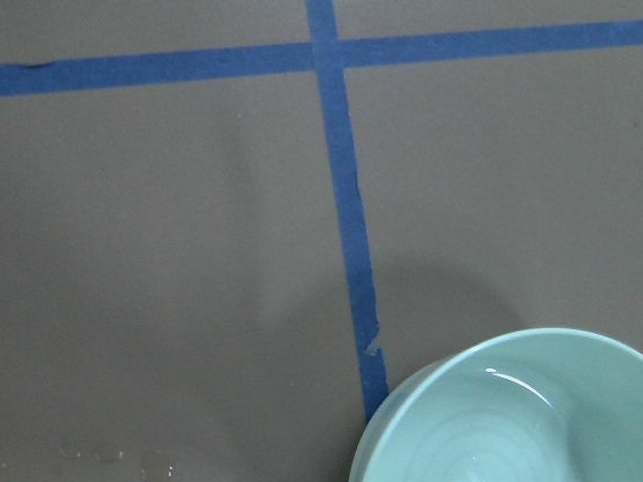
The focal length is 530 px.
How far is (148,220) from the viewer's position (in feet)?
0.567

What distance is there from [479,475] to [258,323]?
10.0 centimetres

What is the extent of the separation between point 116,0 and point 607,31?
0.603 feet

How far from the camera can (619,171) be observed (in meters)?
0.214

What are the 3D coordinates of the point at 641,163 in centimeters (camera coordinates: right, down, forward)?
(12.9, -3.1, 21.6)

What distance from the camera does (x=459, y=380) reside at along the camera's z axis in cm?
19.4

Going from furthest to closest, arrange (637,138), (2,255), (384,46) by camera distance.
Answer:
(637,138), (384,46), (2,255)

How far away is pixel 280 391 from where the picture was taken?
0.183m

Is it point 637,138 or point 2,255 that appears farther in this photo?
point 637,138

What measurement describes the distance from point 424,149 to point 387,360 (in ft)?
0.255

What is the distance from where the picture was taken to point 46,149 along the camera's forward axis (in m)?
0.166

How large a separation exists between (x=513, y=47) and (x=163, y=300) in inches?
6.21

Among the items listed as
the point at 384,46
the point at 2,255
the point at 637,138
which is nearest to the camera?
the point at 2,255

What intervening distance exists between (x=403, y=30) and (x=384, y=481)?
0.161m

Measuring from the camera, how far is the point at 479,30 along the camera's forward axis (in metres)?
0.200

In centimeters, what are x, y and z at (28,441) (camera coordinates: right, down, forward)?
(-9.2, 6.3, 16.5)

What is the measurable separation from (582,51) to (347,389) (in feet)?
0.521

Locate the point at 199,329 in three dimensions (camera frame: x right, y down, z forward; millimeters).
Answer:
(-41, 30, 177)

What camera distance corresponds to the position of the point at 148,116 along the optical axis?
17.3cm

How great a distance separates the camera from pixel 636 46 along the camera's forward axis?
216mm

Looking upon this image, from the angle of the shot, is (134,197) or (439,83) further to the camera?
(439,83)

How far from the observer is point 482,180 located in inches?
7.89

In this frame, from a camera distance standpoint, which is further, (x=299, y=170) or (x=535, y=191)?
(x=535, y=191)
